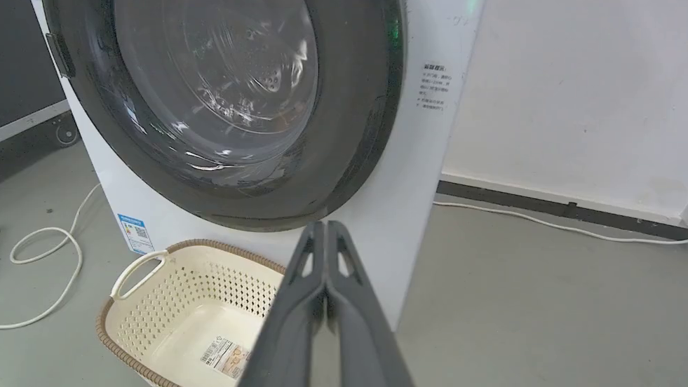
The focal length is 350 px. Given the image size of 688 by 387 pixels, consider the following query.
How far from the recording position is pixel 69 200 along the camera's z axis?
0.949 m

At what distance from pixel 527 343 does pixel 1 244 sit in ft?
4.108

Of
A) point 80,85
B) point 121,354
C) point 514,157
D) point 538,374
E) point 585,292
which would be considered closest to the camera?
point 121,354

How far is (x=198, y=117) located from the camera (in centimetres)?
55.2

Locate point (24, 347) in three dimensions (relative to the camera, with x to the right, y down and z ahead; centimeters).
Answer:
(-61.0, 28.9, 56.8)

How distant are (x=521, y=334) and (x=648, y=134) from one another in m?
0.560

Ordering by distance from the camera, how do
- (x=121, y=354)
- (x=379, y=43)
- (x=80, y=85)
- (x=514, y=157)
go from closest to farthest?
(x=379, y=43), (x=121, y=354), (x=80, y=85), (x=514, y=157)

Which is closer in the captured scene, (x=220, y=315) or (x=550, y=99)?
(x=220, y=315)

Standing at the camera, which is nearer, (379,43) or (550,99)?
(379,43)

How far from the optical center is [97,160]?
622 mm

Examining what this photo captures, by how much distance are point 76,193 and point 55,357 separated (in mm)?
583

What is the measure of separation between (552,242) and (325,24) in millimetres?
812

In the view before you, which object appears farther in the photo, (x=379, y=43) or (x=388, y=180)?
(x=388, y=180)

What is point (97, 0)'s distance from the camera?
46.3cm

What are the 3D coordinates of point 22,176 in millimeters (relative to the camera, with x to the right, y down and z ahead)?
(-1042, -63, 1040)

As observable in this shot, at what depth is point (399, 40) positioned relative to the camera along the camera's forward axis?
1.143 feet

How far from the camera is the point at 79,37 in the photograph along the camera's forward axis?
0.481m

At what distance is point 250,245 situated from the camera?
0.612 m

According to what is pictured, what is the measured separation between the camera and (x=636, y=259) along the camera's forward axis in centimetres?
85.4

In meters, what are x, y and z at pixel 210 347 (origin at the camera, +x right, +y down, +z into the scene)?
(-0.249, 0.288, 0.599)

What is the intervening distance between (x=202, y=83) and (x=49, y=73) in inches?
37.86

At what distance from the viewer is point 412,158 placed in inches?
17.53

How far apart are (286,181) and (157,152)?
22.5 centimetres
